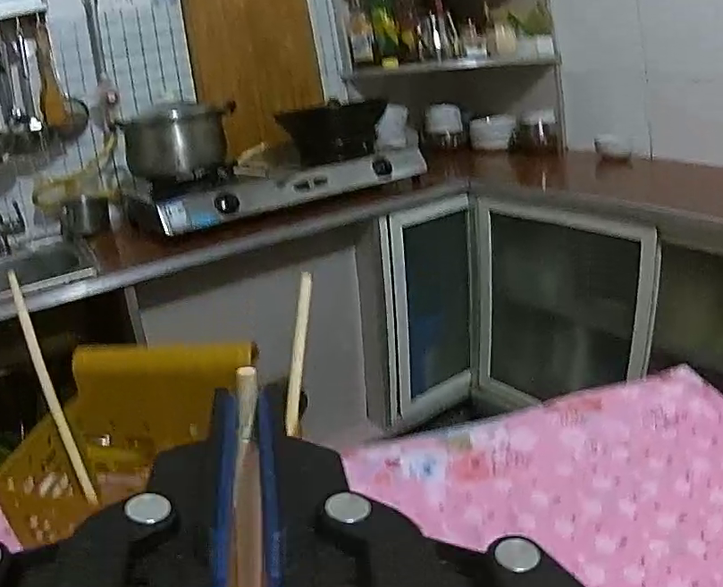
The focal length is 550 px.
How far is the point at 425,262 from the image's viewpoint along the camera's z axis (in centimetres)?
139.7

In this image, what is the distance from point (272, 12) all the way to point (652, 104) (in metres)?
1.216

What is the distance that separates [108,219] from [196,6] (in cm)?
68.6

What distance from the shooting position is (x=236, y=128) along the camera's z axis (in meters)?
1.565

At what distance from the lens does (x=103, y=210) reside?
130.2cm

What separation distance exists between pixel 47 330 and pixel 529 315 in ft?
3.821

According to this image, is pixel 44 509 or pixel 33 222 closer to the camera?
pixel 44 509

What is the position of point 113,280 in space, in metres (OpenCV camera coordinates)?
(-0.447, -0.021, 0.929)

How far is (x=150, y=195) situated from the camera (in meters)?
1.167

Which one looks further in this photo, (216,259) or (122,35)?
(122,35)

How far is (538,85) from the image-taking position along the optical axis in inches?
68.01

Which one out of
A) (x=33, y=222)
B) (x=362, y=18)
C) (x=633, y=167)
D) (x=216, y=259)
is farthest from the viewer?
(x=362, y=18)

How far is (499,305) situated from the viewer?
149.5 cm

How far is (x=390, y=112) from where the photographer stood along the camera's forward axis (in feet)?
5.751

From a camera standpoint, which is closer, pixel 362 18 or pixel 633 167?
pixel 633 167

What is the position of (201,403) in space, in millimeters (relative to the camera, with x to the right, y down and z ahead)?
(-83, 59, 279)

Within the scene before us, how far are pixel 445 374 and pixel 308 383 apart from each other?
17.20 inches

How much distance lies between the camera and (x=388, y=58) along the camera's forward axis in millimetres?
1693

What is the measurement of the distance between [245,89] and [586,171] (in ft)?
3.346

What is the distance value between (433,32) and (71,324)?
52.65 inches

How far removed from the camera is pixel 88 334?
1019 millimetres

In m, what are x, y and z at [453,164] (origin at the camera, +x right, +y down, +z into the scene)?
(0.288, -0.382, 1.631)

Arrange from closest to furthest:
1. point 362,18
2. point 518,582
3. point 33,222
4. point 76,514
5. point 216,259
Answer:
point 518,582
point 76,514
point 216,259
point 33,222
point 362,18
